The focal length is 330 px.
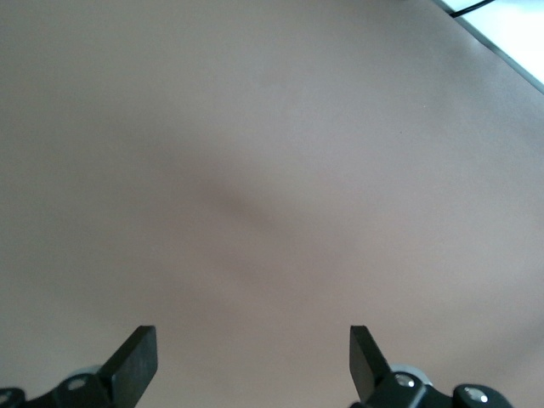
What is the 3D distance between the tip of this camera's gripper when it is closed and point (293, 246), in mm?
329

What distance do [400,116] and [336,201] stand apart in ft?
0.489

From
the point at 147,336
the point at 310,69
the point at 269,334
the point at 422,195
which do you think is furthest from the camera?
the point at 269,334

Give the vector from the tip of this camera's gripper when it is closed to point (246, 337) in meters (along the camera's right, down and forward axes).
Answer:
(-0.034, 0.144, 0.356)

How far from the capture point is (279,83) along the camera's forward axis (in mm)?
445

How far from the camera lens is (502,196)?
48.8cm

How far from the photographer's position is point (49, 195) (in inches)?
18.31

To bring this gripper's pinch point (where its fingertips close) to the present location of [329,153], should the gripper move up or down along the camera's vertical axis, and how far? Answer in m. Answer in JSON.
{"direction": "up", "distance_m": 0.139}

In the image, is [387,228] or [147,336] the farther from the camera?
[387,228]

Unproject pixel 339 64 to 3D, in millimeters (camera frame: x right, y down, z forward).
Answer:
(88, -194, 444)

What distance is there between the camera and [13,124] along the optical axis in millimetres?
445

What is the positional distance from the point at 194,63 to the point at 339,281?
37.5cm

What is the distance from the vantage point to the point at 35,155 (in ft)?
1.488

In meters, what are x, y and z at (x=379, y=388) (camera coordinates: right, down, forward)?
(0.033, 0.056, 0.102)

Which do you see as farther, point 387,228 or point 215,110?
point 387,228

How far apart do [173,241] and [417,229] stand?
36.3 cm

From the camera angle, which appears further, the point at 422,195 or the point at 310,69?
the point at 422,195

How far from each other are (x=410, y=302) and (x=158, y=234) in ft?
1.314

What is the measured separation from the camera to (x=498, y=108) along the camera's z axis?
0.465 metres

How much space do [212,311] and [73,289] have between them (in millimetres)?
212

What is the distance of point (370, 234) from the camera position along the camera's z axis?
0.490 metres

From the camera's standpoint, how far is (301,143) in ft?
1.511

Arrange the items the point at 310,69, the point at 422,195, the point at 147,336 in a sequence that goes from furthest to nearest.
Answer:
the point at 422,195, the point at 310,69, the point at 147,336

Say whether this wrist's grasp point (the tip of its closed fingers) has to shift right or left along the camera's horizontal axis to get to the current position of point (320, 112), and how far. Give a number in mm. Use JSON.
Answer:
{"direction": "right", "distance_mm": 74}

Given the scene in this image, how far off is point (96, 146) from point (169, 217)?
0.454 feet

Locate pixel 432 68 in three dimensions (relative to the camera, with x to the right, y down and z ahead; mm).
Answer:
(217, -192, 451)

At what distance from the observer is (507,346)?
538 millimetres
